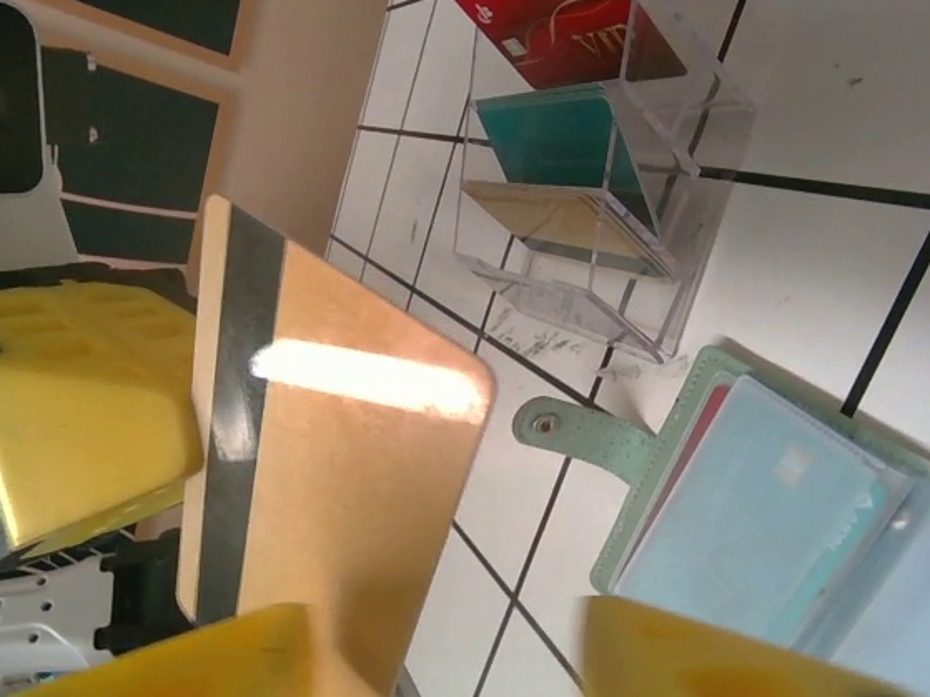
(1) From the jaws, how far left or right is the red credit card at (x=559, y=34) in cm?
Solution: 4.3 cm to the right
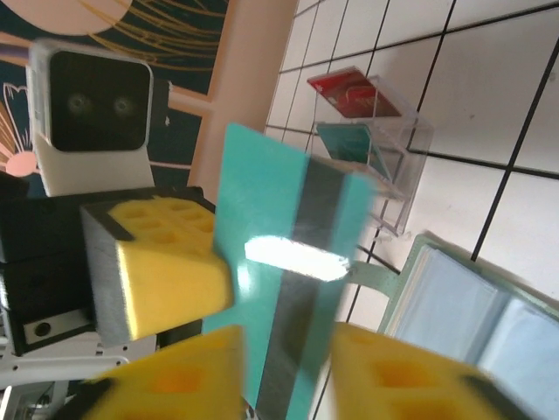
(2) From the jaws, how far left or right is the red credit card in cm?
Solution: 5.7 cm to the right
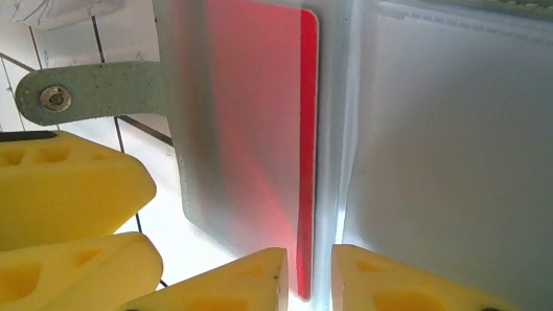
(3) From the jaws, how far left or right is the reddish credit card in cm?
Solution: 1.3 cm to the left
